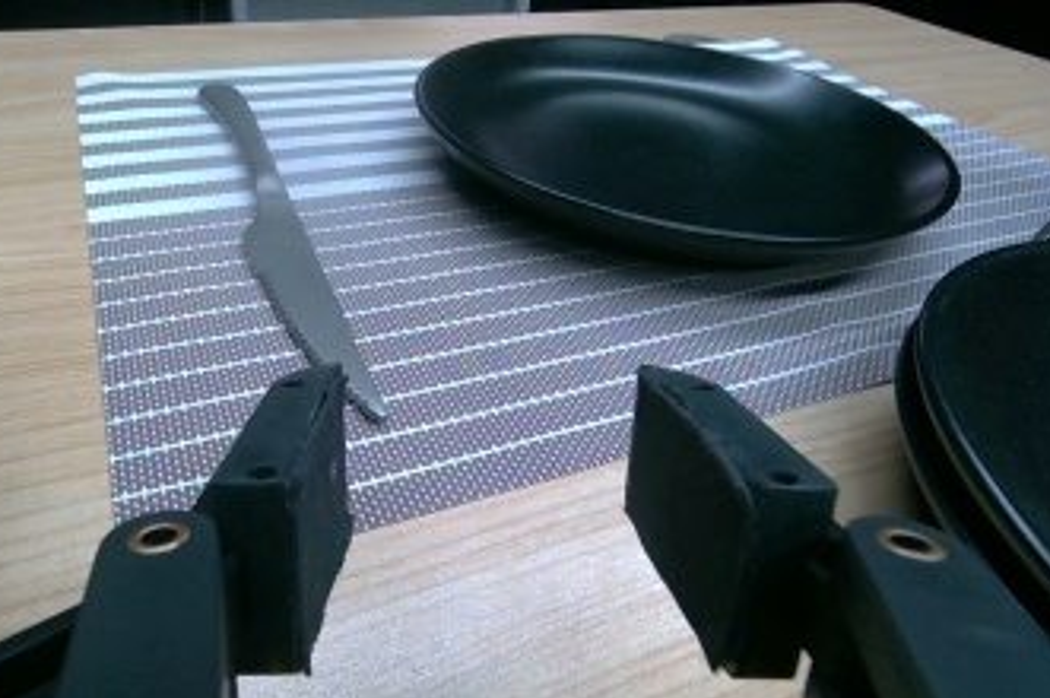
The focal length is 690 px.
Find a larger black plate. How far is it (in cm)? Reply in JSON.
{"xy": [705, 153], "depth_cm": 29.8}
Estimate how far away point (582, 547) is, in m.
0.15
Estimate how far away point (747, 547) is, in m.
0.07
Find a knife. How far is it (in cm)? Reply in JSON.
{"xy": [280, 249], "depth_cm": 22.7}
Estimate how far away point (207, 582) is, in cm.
6.2
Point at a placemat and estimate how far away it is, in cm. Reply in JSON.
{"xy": [512, 315], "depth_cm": 21.2}
